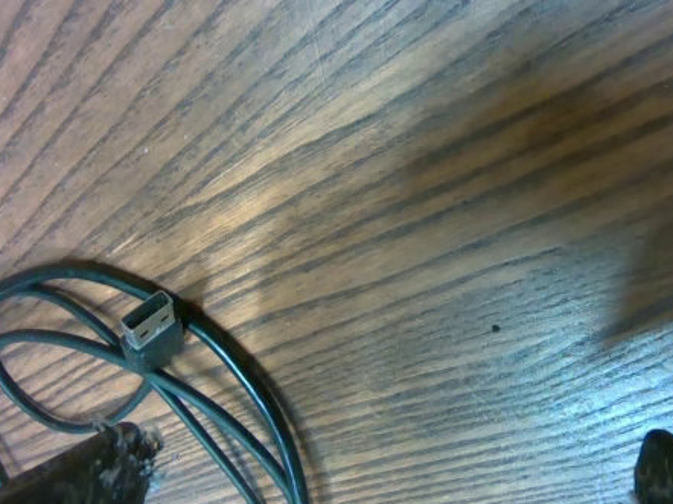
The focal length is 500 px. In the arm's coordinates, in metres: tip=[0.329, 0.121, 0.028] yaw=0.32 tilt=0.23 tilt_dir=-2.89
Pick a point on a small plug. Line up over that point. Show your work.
Small plug: pixel (151, 341)
Going straight down, the gripper lands at: (432, 351)
Error right in the picture ≈ -0.071 m
Error up in the picture ≈ 0.001 m
Picture right, in the arm's axes = (cos(yaw), sin(yaw)) = (cos(0.32), sin(0.32)) = (0.949, 0.315)
Picture up, in the arm's axes = (-sin(yaw), cos(yaw)) = (-0.315, 0.949)
Move = error right · picture right + error up · picture up = -0.071 · (0.949, 0.315) + 0.001 · (-0.315, 0.949) = (-0.068, -0.021) m
Target = tip + move = (0.329, 0.121) + (-0.068, -0.021) = (0.261, 0.100) m
Length of the move = √((-0.068)² + (-0.021)²) = 0.071 m
Already lined up (within 0.02 m)? 0.071 ≥ 0.02, so no
